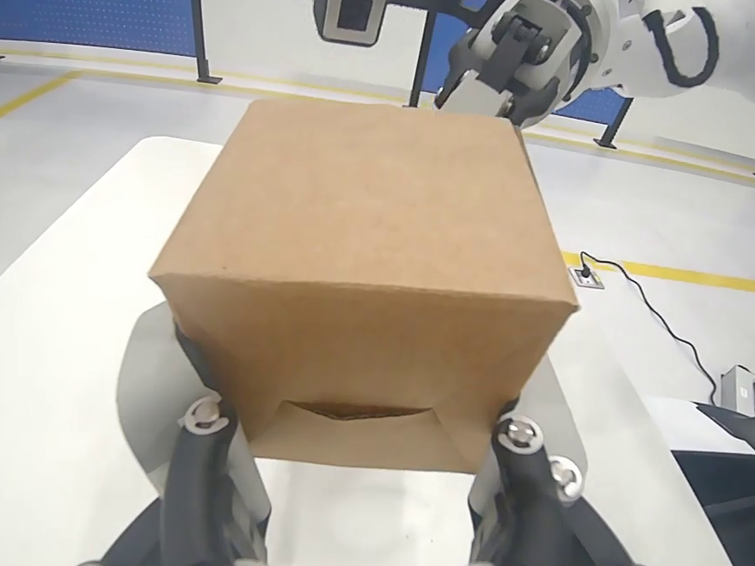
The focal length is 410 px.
How wide should I open the fingers to get around the carton @ (x=364, y=273), in inches? A rough figure will do. Number only.
3
Tell me how far into the scene the carton @ (x=364, y=273) sits, measured from the camera. (Unit: inches) A rough figure will do. Number only.
3
